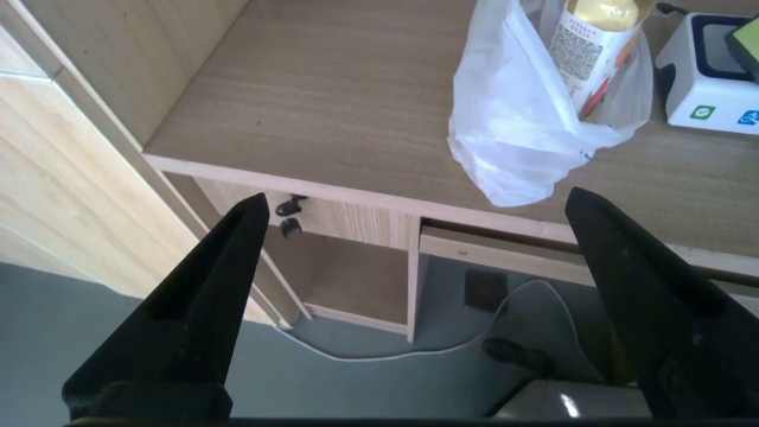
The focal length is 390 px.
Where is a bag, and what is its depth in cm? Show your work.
Pixel: (520, 138)
Opposite edges: (454, 97), (649, 114)
Span in the image = √((649 - 454)² + (114 - 97)²) = 196 px
True span ≈ 17.1 cm
Depth = focal length · true span / span in the image = 390 · 17.1 / 196 = 34.0 cm
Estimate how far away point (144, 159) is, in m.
0.46
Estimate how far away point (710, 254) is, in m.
0.35
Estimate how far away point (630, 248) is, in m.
0.10
